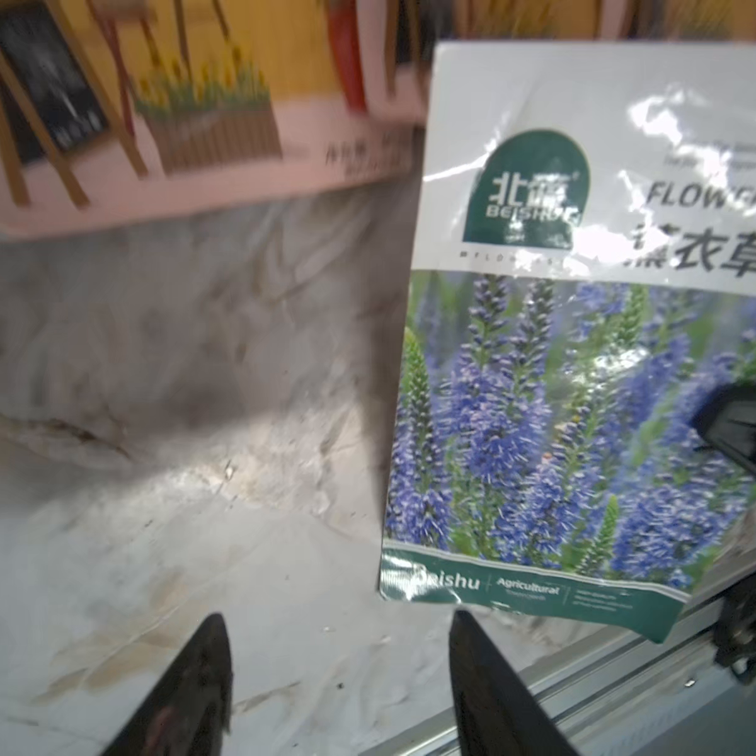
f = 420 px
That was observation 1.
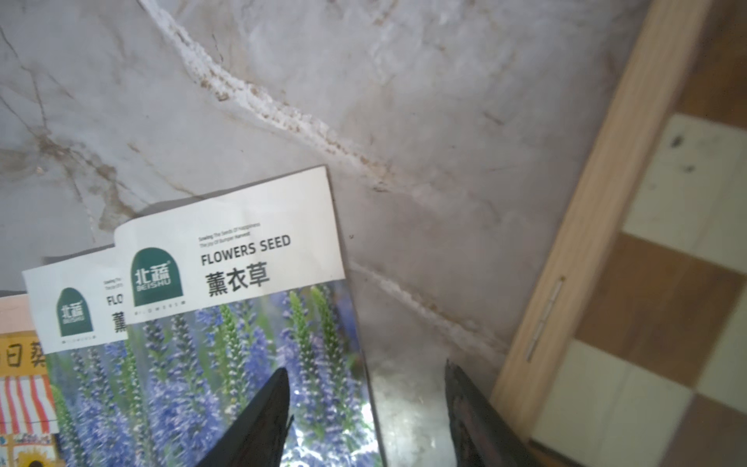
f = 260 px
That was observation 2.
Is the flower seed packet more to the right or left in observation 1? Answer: Right.
